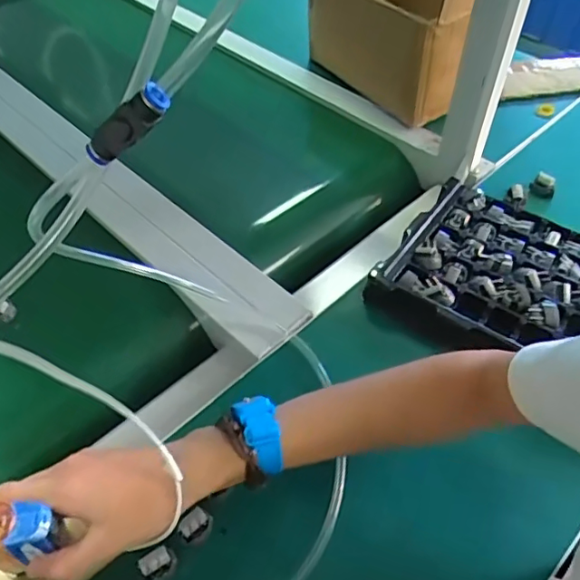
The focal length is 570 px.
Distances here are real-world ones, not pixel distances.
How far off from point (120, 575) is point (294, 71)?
2.395ft

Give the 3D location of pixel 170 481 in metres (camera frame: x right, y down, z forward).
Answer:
(-0.080, 0.129, 0.382)

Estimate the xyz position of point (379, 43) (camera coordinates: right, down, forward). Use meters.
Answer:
(0.114, -0.316, 0.728)

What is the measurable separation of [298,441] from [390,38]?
529 mm

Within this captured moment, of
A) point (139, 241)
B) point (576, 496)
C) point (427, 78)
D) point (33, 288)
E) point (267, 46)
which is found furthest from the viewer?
point (267, 46)

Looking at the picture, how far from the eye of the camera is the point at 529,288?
1.868ft

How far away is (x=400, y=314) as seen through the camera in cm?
57.6

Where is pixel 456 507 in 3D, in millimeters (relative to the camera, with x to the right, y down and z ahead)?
(137, 179, 469)

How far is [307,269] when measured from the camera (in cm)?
82.3

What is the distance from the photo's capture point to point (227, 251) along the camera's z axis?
2.098 feet

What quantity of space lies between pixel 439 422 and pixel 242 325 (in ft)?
0.767

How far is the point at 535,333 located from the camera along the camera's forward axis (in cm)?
54.3

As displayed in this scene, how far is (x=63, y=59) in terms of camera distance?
67.12 inches

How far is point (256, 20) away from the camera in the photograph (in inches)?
36.41

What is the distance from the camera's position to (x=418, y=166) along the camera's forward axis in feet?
2.583

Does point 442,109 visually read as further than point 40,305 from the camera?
Yes

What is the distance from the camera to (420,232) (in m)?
0.632

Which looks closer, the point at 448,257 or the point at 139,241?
the point at 448,257

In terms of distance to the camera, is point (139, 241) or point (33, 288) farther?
point (139, 241)

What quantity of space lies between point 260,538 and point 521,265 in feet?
1.231

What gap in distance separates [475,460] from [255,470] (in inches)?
7.84

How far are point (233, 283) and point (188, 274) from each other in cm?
5.6

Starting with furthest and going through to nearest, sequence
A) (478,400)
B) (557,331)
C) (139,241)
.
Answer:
(139,241) > (557,331) > (478,400)
